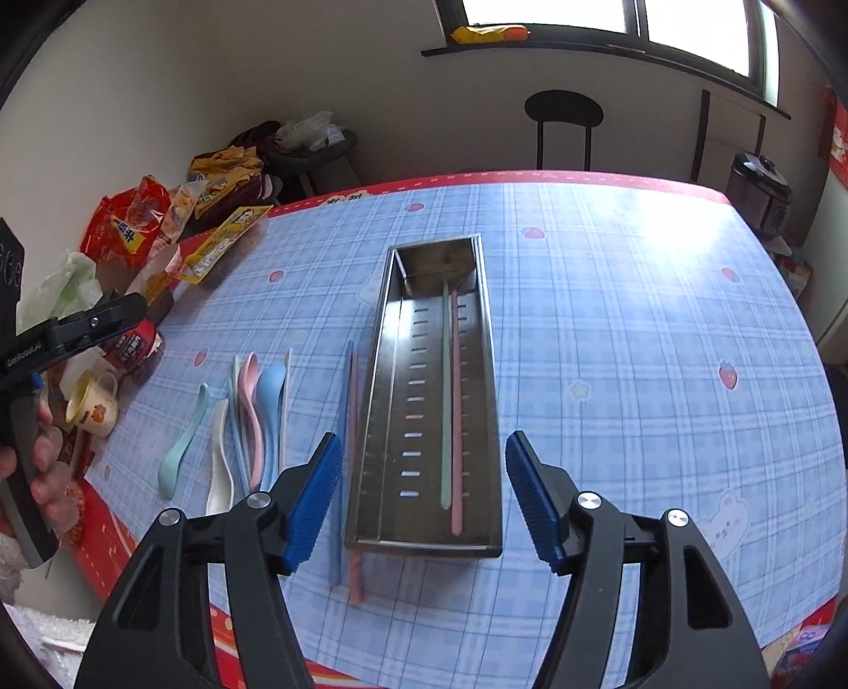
* **the pink plastic chopstick at (455, 300) z-depth:** 319 mm.
* **gripper opening for the metal tray at (396, 513):** 93 mm.
* **range to the metal tray at (396, 513):** 218 mm.
* **range the pink plastic chopstick at (455, 300) to the metal tray at (396, 513):** 204 mm.
